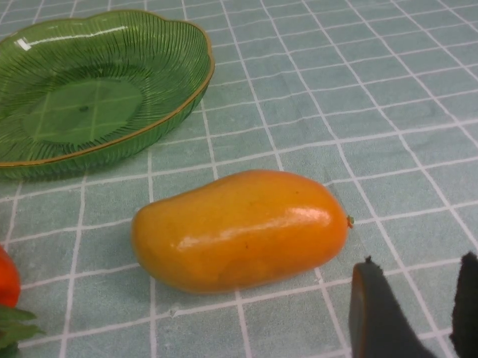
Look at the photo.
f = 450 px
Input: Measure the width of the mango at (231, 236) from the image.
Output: 0.06 meters
